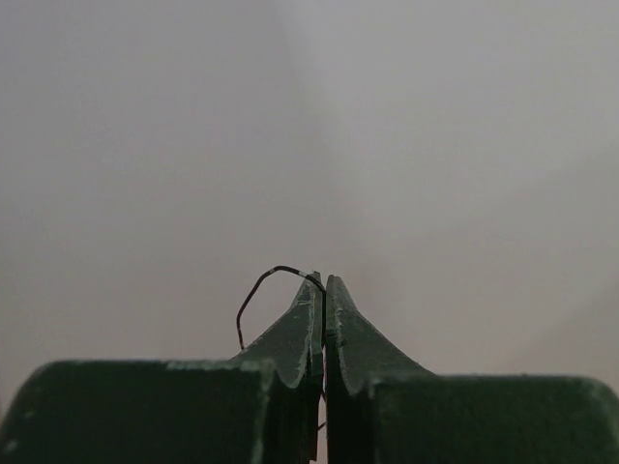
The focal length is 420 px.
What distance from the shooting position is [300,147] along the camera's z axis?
1.066 ft

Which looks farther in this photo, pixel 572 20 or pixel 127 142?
pixel 572 20

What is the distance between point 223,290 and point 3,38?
22.6 cm

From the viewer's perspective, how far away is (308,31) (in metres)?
0.289

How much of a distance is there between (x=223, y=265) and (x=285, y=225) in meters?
0.062

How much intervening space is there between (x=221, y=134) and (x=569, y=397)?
0.981ft

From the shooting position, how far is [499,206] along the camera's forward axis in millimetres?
398

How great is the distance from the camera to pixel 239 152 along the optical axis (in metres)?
0.315

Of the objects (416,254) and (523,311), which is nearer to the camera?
(416,254)

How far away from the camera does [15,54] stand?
0.258 m

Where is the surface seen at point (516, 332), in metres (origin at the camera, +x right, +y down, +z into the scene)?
(0.250, 0.121, 0.489)

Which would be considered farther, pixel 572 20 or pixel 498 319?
pixel 498 319

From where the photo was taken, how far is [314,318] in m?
0.102

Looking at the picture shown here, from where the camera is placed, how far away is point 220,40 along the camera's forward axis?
0.915 feet

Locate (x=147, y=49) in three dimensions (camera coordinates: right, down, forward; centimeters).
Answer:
(-10.4, -11.7, 27.2)

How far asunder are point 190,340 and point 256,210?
5.46 inches

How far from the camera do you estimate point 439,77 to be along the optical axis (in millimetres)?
326
